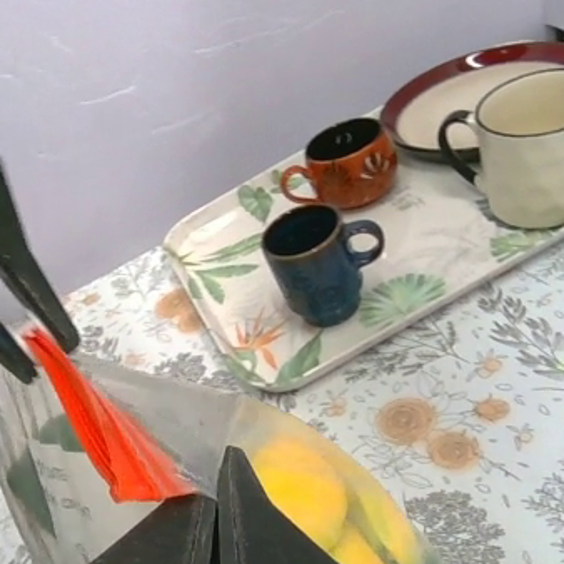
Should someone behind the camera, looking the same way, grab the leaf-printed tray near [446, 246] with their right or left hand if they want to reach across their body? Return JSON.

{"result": "left"}

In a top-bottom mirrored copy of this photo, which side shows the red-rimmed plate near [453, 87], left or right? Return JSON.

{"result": "right"}

